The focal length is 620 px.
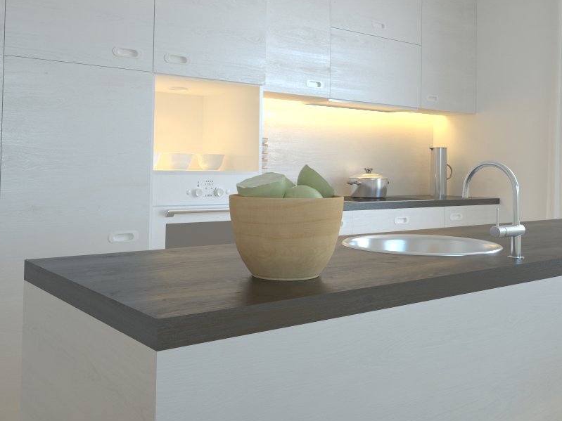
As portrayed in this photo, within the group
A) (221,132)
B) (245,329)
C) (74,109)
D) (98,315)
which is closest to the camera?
(245,329)

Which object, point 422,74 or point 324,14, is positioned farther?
point 422,74

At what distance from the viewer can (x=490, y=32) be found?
4.27 metres

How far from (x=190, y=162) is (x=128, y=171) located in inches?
20.9

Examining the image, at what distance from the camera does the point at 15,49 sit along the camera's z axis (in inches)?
92.7

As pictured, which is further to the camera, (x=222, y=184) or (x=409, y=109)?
(x=409, y=109)

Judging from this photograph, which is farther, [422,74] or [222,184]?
[422,74]

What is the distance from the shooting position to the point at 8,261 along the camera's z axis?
241 centimetres

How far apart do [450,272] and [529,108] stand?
3.29m

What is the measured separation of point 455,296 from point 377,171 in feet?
10.7

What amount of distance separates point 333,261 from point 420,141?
3531 millimetres

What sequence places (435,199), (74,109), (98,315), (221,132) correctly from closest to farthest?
(98,315), (74,109), (221,132), (435,199)

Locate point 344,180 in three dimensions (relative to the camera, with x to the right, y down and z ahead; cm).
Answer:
(43, -20, 420)

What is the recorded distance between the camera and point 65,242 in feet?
8.30

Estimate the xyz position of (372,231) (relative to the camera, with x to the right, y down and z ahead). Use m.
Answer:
(0.52, 0.12, 3.55)

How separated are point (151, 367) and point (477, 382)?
680 mm

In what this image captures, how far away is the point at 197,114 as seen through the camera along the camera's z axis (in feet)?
11.4

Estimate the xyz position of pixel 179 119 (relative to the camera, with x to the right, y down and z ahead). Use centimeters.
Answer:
(-56, -50, 342)

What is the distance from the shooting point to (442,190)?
4442mm

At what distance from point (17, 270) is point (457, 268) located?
1809 mm

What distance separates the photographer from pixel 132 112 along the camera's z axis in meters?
2.65

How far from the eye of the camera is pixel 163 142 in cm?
338

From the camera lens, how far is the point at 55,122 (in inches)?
97.1
